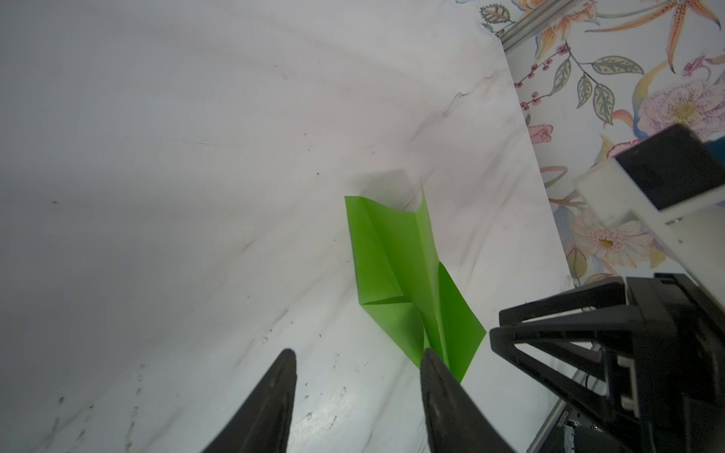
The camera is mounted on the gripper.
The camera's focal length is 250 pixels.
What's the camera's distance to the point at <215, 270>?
The point at <215, 270> sits about 16.4 cm away.

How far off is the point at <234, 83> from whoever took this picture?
I'd estimate 20.0 cm.

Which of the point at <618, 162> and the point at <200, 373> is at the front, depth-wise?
The closer one is the point at <618, 162>.

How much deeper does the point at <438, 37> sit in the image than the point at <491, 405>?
Something like 13.8 cm.

